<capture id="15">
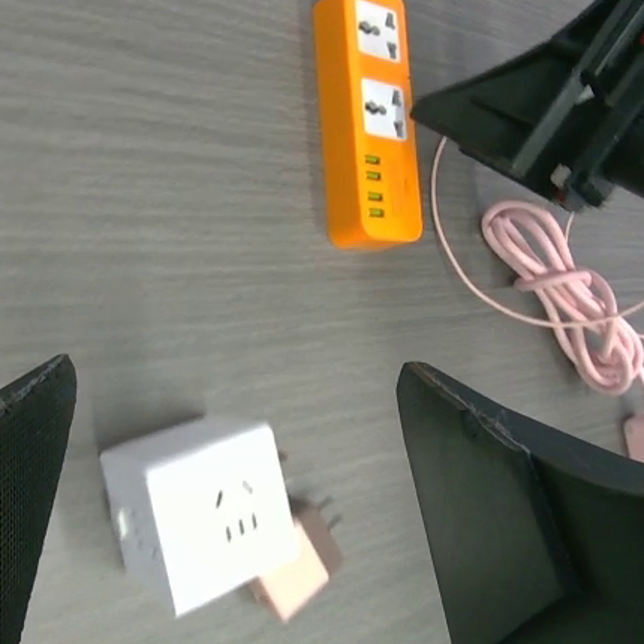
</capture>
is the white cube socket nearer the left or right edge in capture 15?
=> left
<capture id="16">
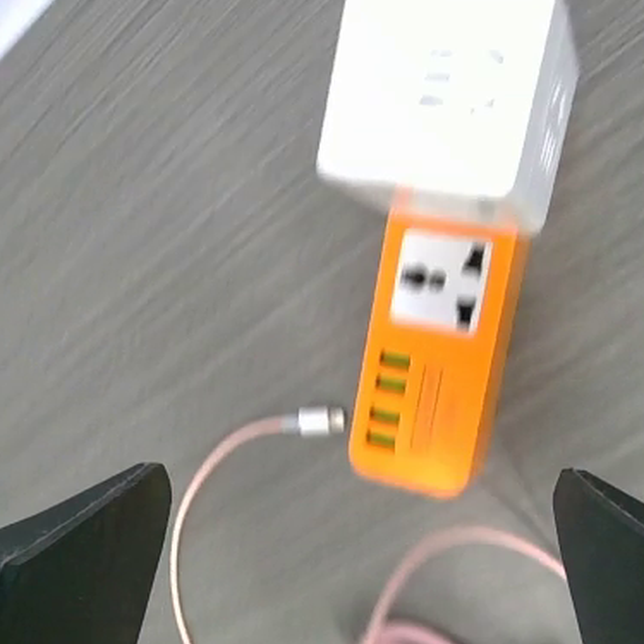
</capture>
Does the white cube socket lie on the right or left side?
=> right
